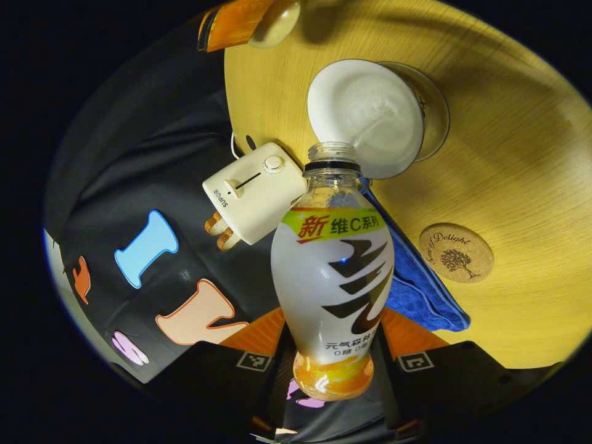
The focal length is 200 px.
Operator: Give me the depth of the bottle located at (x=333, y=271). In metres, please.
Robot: approximately 0.070 meters
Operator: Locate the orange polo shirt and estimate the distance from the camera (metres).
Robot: This photo doesn't show any orange polo shirt.
